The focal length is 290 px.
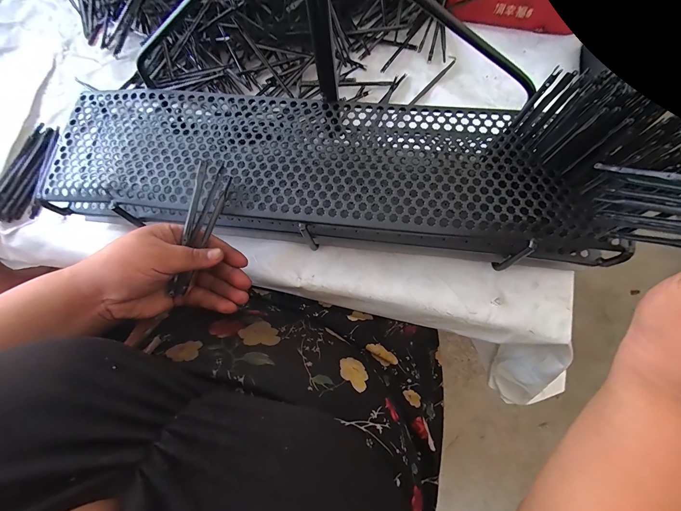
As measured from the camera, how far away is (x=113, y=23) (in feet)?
1.437

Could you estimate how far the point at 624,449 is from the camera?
0.170 m

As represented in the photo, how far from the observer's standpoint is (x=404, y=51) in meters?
0.413

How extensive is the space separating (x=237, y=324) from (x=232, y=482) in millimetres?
166

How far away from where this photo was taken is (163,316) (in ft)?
0.961

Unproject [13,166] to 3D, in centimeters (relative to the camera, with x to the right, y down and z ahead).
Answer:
(-44.7, -12.2, 39.4)

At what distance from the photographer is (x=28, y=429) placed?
14.1 centimetres

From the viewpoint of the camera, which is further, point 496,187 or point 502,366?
point 502,366

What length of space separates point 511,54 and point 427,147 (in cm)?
24.9

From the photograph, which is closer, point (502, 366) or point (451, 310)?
point (451, 310)

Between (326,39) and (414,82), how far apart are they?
19.9 cm

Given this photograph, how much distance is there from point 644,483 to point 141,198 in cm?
43.6

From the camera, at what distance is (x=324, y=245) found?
35.3cm

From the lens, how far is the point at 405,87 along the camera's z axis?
1.318 ft

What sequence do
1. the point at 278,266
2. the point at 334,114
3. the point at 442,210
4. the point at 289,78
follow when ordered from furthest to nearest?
the point at 289,78
the point at 278,266
the point at 334,114
the point at 442,210

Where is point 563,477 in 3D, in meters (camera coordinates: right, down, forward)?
(0.152, 0.152, 0.197)

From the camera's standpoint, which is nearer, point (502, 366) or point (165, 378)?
point (165, 378)

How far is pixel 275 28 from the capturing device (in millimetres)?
405

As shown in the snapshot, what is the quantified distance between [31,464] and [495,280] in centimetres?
38.2

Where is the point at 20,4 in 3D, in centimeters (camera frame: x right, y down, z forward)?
(-50.9, -39.9, 45.8)

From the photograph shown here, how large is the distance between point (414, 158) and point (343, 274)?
14.7 centimetres

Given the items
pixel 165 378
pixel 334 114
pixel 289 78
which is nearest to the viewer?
pixel 165 378

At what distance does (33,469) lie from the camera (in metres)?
0.131
